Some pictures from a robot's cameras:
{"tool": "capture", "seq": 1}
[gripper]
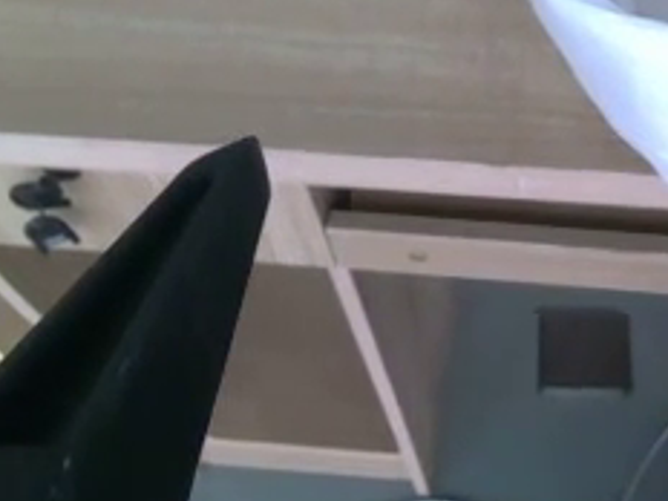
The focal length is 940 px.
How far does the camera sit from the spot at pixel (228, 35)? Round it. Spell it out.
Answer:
Twenty inches.
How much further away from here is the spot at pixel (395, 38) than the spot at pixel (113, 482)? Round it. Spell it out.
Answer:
Sixteen inches.
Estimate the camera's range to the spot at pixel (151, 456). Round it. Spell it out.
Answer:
Four inches.
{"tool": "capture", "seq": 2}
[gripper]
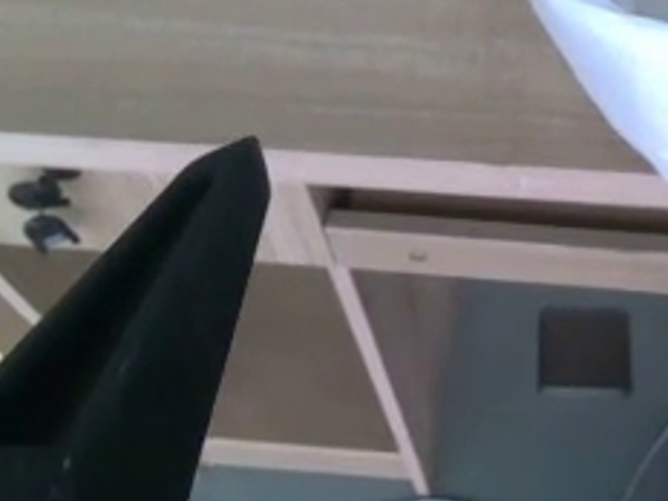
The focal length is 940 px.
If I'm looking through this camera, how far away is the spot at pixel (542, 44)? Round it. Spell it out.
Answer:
Nineteen inches.
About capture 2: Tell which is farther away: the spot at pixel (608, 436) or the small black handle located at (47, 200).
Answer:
The spot at pixel (608, 436).
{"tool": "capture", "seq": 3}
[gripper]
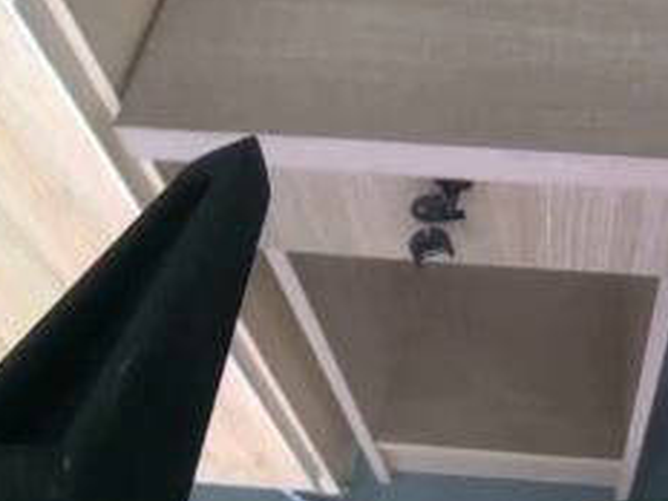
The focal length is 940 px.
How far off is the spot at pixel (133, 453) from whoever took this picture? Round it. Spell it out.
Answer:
Four inches.
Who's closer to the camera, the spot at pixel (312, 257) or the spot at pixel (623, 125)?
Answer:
The spot at pixel (623, 125).
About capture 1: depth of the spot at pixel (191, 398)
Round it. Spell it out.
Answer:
Four inches.
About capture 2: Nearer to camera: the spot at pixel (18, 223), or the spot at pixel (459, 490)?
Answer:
The spot at pixel (18, 223).
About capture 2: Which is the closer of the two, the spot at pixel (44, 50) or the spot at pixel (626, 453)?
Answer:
The spot at pixel (44, 50).
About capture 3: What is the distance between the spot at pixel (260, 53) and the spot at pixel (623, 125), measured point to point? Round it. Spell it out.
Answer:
Seven inches.
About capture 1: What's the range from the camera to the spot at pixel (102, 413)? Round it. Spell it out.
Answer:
Four inches.
